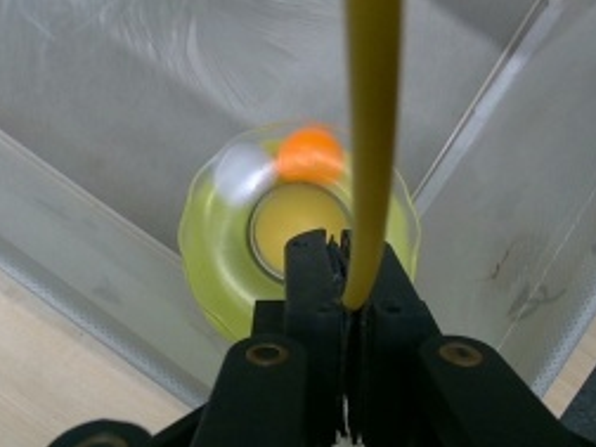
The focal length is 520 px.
Q: How far from the camera would you say pixel <535, 417> is (mm)? Leave out the unit.
A: 60
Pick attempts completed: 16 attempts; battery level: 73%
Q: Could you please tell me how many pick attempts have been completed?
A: 16 pick attempts have been completed.
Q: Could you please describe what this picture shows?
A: A black gripper holds a long yellow object above a round yellow-green dish with an orange ball and a whitish ball in it, all over a grey, metallic-looking container.
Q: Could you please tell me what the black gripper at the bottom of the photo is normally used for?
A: It is normally used for grasping and holding objects.
Q: Give the depth of the round yellow-green toy located at <223, 251> relative to the camera. (in mm) Leave out the unit.
A: 164
Q: Say how far pixel <514, 74> is from the round yellow-green toy located at <223, 251>. (in mm) Leave out the unit.
A: 241
